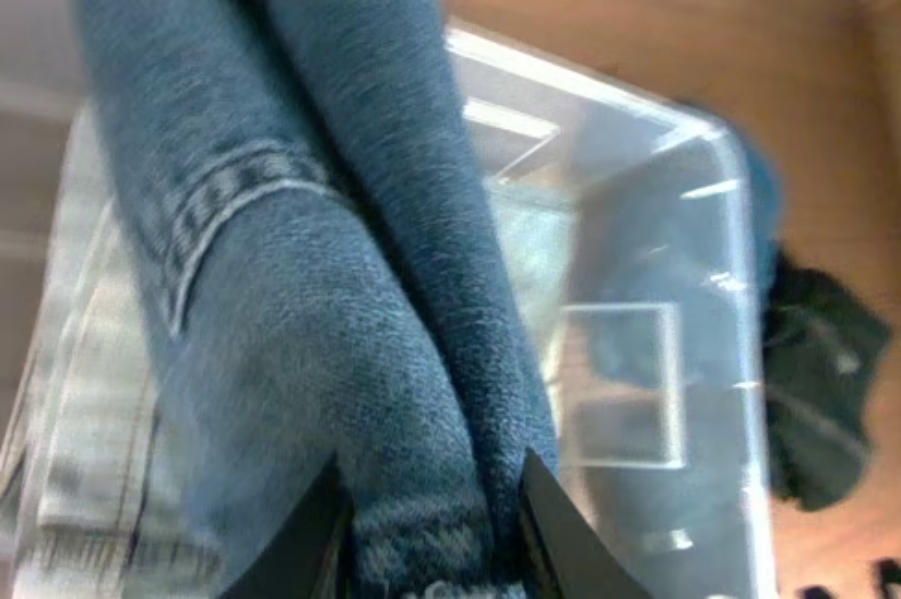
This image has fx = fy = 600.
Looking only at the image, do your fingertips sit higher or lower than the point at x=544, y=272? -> The fingertips are lower in the image.
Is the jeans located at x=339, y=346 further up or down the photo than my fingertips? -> The jeans located at x=339, y=346 is further up in the photo.
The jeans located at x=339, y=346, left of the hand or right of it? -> The answer is left.
